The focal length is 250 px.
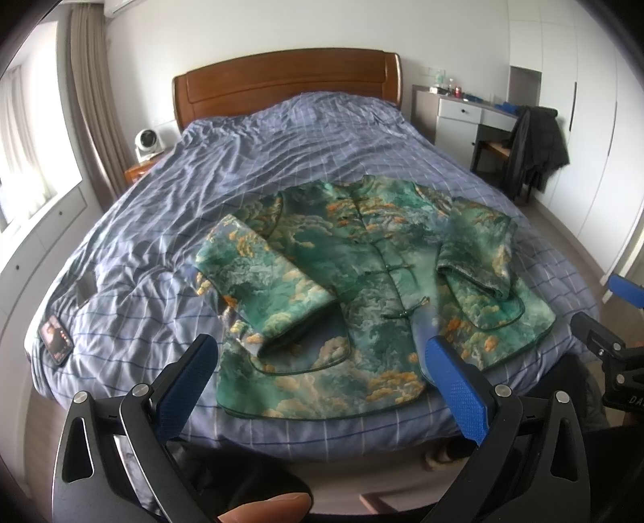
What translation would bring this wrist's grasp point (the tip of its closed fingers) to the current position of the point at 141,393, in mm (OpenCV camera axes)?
(-65, 11, -66)

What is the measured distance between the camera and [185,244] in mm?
554

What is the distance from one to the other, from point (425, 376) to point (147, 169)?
2268 millimetres

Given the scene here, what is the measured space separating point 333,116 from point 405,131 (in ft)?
1.534

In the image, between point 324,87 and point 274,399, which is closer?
point 274,399

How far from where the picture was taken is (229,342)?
333 mm

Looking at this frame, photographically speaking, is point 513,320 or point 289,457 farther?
point 513,320

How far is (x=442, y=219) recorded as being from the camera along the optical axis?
21.57 inches

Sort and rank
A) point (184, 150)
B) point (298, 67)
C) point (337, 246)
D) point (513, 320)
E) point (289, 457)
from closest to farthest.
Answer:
point (289, 457) → point (513, 320) → point (337, 246) → point (184, 150) → point (298, 67)

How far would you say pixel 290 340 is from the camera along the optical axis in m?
0.330

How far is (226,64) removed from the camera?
1.373m

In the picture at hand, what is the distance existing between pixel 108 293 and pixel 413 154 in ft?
3.998

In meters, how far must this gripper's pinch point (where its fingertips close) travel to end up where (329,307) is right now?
0.235

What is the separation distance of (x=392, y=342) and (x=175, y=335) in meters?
0.357

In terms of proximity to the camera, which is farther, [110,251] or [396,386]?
[110,251]

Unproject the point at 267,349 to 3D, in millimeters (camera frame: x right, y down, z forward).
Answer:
(-71, 108, 312)

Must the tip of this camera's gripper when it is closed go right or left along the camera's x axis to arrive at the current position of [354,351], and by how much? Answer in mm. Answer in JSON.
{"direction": "right", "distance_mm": 46}

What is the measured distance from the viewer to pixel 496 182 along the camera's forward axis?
198.7cm

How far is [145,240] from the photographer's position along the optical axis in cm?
56.8

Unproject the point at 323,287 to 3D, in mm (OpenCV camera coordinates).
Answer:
(4, 33, 404)

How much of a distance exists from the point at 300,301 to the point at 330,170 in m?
0.623

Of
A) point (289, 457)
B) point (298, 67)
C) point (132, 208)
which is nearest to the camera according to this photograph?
point (289, 457)

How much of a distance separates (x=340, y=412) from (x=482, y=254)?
15.80 inches

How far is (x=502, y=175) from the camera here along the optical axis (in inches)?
64.19

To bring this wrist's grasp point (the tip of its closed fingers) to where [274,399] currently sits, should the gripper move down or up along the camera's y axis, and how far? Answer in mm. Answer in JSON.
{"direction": "down", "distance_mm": 132}

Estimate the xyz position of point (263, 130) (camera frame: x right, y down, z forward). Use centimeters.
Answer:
(-36.8, -88.0, 140.0)

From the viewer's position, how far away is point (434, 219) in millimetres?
551
